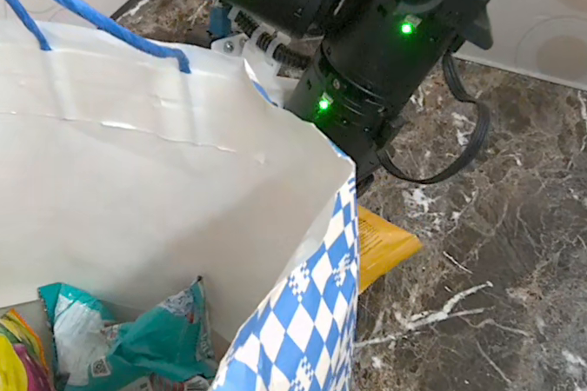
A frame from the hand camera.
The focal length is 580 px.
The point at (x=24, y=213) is 6 inches above the table.
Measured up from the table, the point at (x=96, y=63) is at 10 inches.
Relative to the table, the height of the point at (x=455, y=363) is 0 inches.
